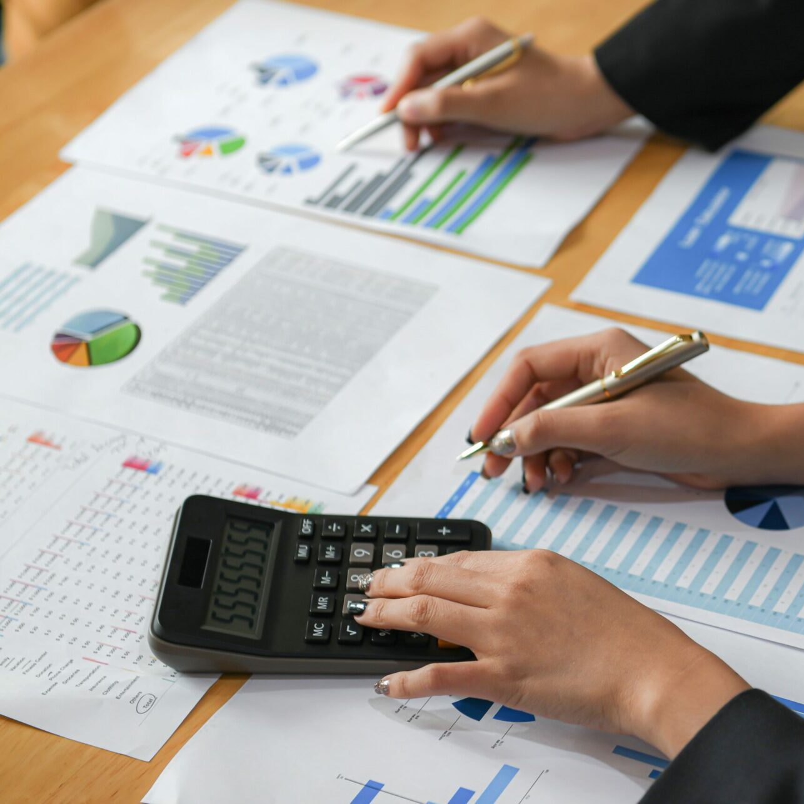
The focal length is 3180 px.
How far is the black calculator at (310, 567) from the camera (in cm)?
151.8
